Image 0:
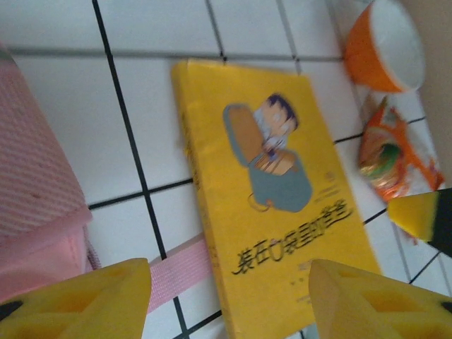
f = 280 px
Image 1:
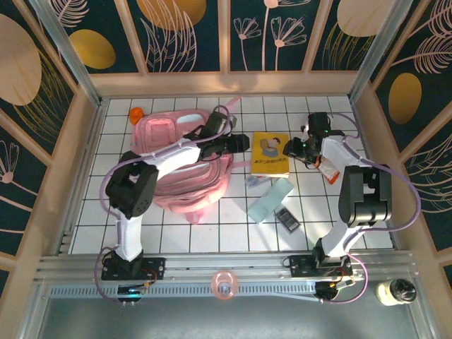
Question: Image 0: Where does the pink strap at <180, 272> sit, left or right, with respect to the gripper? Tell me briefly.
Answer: My answer: left.

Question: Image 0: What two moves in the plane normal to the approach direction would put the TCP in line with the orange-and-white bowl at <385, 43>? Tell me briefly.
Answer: Jog 20.8 centimeters right and 6.2 centimeters up.

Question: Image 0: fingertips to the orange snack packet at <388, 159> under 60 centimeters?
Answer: Yes.

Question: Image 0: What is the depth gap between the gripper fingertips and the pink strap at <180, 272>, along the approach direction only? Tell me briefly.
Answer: 7.3 centimeters.

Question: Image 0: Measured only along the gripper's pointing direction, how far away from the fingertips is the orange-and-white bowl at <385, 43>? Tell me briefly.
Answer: About 33.3 centimeters along the axis.

